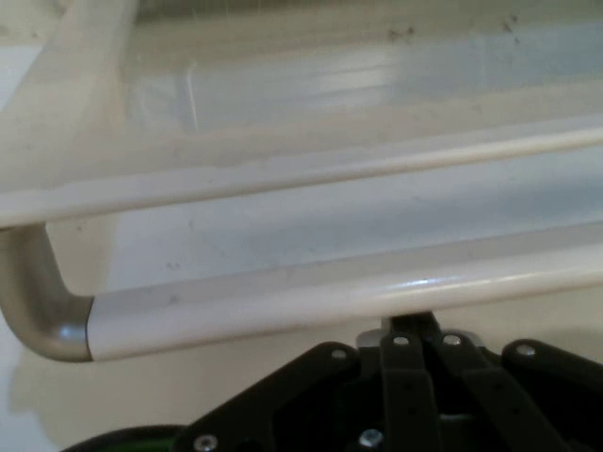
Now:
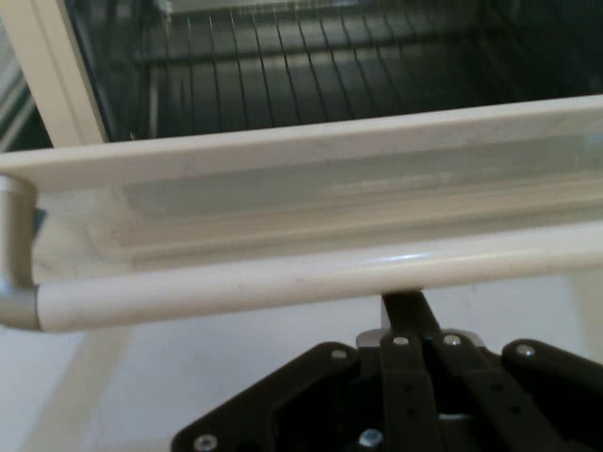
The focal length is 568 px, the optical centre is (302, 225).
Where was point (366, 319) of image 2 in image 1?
[386, 92]
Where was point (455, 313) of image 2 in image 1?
[490, 82]
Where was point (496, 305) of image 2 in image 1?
[538, 73]
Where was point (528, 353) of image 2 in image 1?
on the gripper
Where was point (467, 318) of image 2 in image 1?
[504, 88]
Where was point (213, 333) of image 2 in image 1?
[205, 109]
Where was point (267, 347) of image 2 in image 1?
[269, 123]
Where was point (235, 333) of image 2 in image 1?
[231, 109]
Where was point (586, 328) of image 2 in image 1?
out of view
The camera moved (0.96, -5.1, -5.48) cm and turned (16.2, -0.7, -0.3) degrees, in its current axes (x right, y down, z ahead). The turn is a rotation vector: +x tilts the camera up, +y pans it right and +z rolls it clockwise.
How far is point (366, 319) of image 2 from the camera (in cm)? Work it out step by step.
Match in image 1: (386, 92)
Lens distortion: small
Corrected for the turn = (386, 92) rotated by (-16.2, 0.7, 0.3) degrees = (391, 255)
Shift in y = 255 - 319 = -64 px
Pixels from centre = 255 - 225 = 30 px
Depth = (focal length * move down - pixels from centre * move ahead) / shift = (568 * (-5.1) - 30 * (-5.48)) / (-64) = (-2896.8 - (-164.4)) / (-64) = -2732.4 / (-64) = 42.7 cm
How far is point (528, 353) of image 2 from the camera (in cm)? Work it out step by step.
Match in image 1: it moves with the camera, so can't triangulate
Depth by eye ~ 13.2 cm
